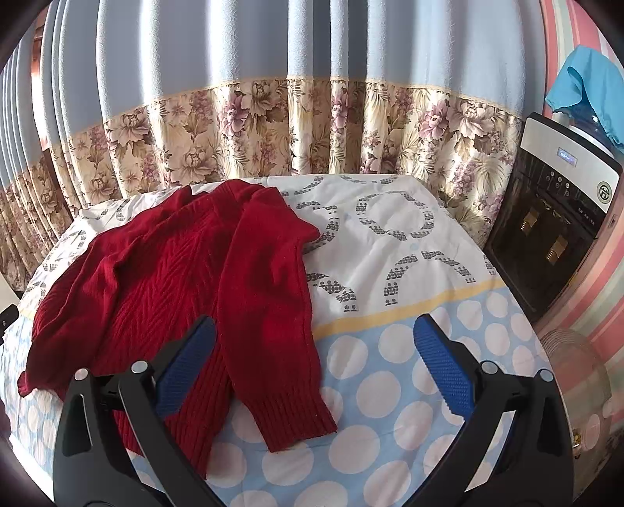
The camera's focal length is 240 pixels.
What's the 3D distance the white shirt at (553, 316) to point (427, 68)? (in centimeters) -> I can't answer that: there isn't a white shirt in the photo.
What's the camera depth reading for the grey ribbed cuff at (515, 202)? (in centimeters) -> This photo doesn't show any grey ribbed cuff.
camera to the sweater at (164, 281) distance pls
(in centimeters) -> About 28.7 cm from the camera.
